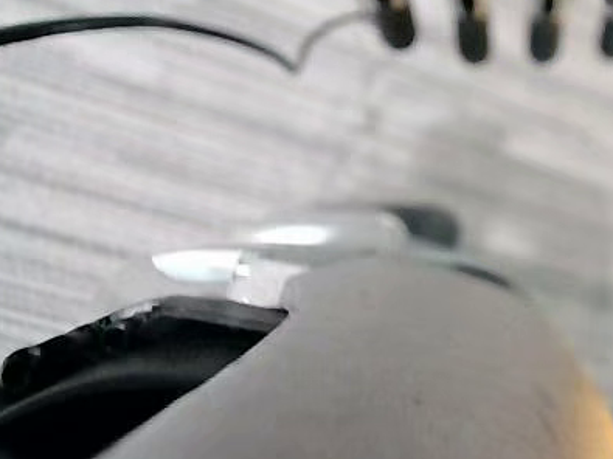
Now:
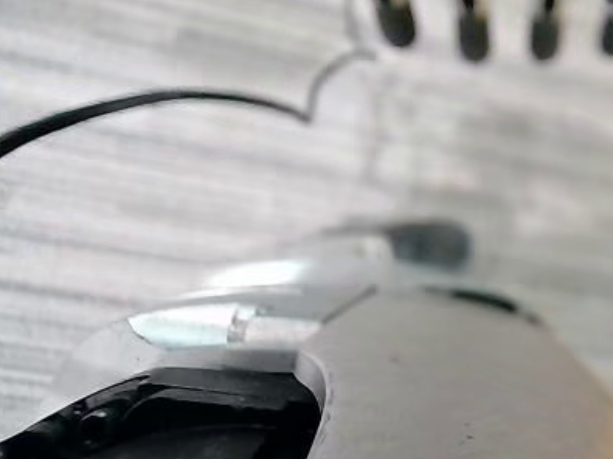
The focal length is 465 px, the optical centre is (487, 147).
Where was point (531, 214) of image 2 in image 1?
[518, 213]
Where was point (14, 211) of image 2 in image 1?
[12, 148]
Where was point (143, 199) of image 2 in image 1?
[144, 151]
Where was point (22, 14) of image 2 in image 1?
out of view
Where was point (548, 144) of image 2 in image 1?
[543, 147]
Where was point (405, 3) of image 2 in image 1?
on the gripper
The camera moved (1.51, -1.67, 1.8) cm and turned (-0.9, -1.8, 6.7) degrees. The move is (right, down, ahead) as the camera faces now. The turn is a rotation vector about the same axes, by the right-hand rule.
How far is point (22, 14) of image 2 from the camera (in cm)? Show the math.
In image 1: out of view, so can't triangulate
Depth: about 50.4 cm
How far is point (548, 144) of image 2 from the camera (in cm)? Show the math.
In image 1: (543, 147)
Lens distortion: small
Corrected for the turn = (543, 147) rotated by (0.9, 1.8, -6.7) degrees = (557, 132)
Disparity in y = 132 - 144 = -12 px
Pixels from centre = 132 - 147 = -15 px
Depth = (focal length * move down - pixels from centre * move ahead) / disparity = (465 * (-1.67) - (-15) * 1.8) / (-12) = (-776.55 - (-27)) / (-12) = -749.55 / (-12) = 62.5 cm
